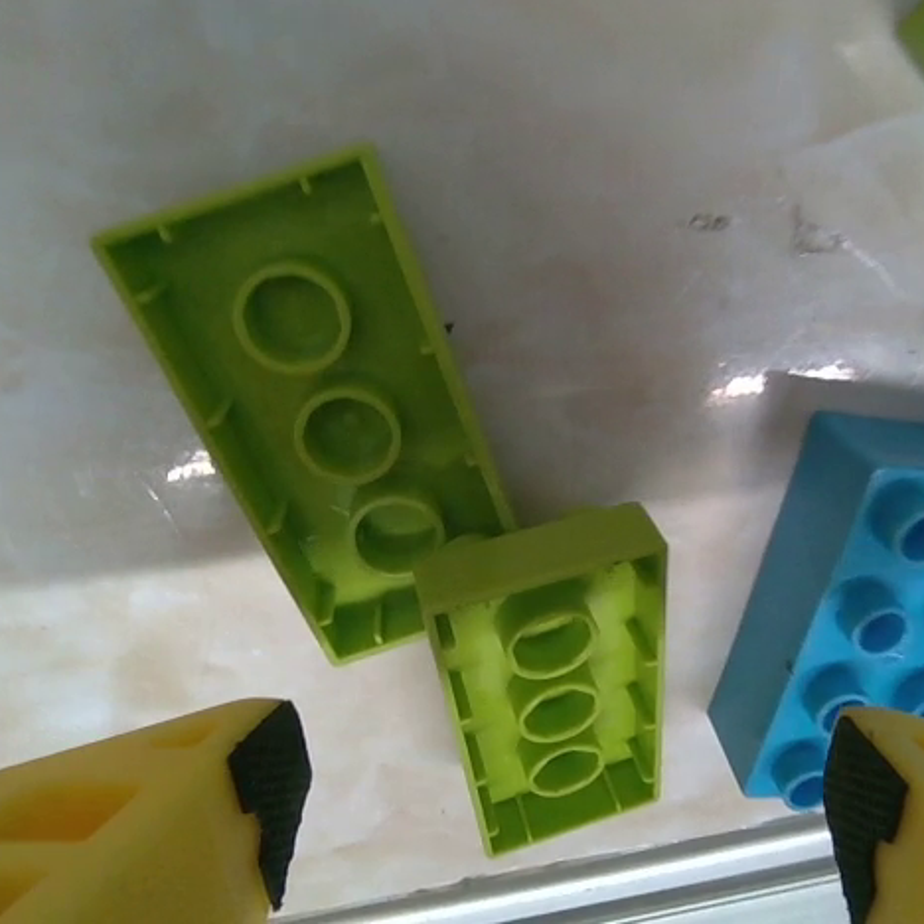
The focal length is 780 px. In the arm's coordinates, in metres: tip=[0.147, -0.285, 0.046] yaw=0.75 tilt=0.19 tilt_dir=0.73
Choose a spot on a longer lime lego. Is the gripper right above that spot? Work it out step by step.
Longer lime lego: pixel (303, 399)
Spot straight below the gripper: (546, 668)
Offset right in the image ≈ -0.028 m
Offset up in the image ≈ 0.036 m
Image right, in the arm's axes = (cos(yaw), sin(yaw)) = (cos(0.75), sin(0.75)) = (0.732, 0.682)
Image up, in the arm's axes = (-sin(yaw), cos(yaw)) = (-0.682, 0.732)
Move = offset right · image right + offset up · image up = -0.028 · (0.732, 0.682) + 0.036 · (-0.682, 0.732) = (-0.045, 0.007) m
Target = tip + move = (0.147, -0.285) + (-0.045, 0.007) = (0.102, -0.278) m
Length of the move = √((-0.045)² + 0.007²) = 0.046 m
Lined up (within 0.02 m)? 0.046 ≥ 0.02, so no
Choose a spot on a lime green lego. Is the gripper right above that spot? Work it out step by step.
Lime green lego: pixel (551, 676)
Spot straight below the gripper: (546, 668)
Offset right in the image ≈ 0.001 m
Offset up in the image ≈ -0.001 m
Image right, in the arm's axes = (cos(yaw), sin(yaw)) = (cos(0.75), sin(0.75)) = (0.732, 0.682)
Image up, in the arm's axes = (-sin(yaw), cos(yaw)) = (-0.682, 0.732)
Move = offset right · image right + offset up · image up = 0.001 · (0.732, 0.682) + (-0.001) · (-0.682, 0.732) = (0.001, 0.000) m
Target = tip + move = (0.147, -0.285) + (0.001, 0.000) = (0.148, -0.285) m
Length of the move = √(0.001² + 0.000²) = 0.001 m
Lined up (within 0.02 m)? 0.001 < 0.02, so yes
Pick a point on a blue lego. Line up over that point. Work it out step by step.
Blue lego: pixel (887, 609)
Spot straight below the gripper: (546, 668)
Offset right in the image ≈ 0.049 m
Offset up in the image ≈ 0.005 m
Image right, in the arm's axes = (cos(yaw), sin(yaw)) = (cos(0.75), sin(0.75)) = (0.732, 0.682)
Image up, in the arm's axes = (-sin(yaw), cos(yaw)) = (-0.682, 0.732)
Move = offset right · image right + offset up · image up = 0.049 · (0.732, 0.682) + 0.005 · (-0.682, 0.732) = (0.032, 0.037) m
Target = tip + move = (0.147, -0.285) + (0.032, 0.037) = (0.179, -0.248) m
Length of the move = √(0.032² + 0.037²) = 0.049 m
Lined up before moving (within 0.02 m)? 0.049 ≥ 0.02, so no
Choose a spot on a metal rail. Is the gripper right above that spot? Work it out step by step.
Metal rail: pixel (628, 875)
Spot straight below the gripper: (546, 668)
Offset right in the image ≈ 0.021 m
Offset up in the image ≈ -0.077 m
Image right, in the arm's axes = (cos(yaw), sin(yaw)) = (cos(0.75), sin(0.75)) = (0.732, 0.682)
Image up, in the arm's axes = (-sin(yaw), cos(yaw)) = (-0.682, 0.732)
Move = offset right · image right + offset up · image up = 0.021 · (0.732, 0.682) + (-0.077) · (-0.682, 0.732) = (0.068, -0.042) m
Target = tip + move = (0.147, -0.285) + (0.068, -0.042) = (0.215, -0.327) m
Length of the move = √(0.068² + (-0.042)²) = 0.080 m
Lined up (within 0.02 m)? 0.080 ≥ 0.02, so no
